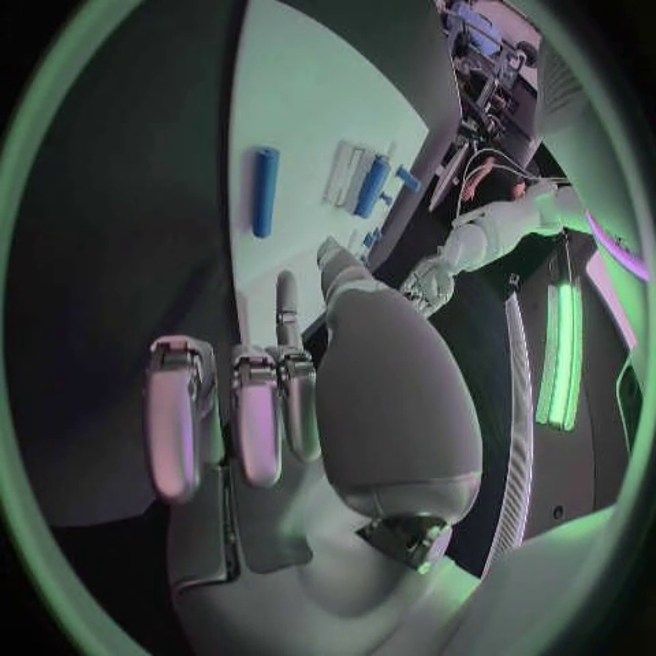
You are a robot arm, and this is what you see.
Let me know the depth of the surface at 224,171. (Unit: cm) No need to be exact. It's 9 centimeters away.
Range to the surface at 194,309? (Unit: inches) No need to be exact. 5 inches.
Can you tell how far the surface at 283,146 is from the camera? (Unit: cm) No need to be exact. I'd say 10 centimeters.
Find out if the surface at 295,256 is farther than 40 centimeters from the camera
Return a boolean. false
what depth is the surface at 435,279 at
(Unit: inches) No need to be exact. Around 17 inches.
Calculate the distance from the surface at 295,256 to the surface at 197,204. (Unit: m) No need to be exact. Just about 0.13 meters.
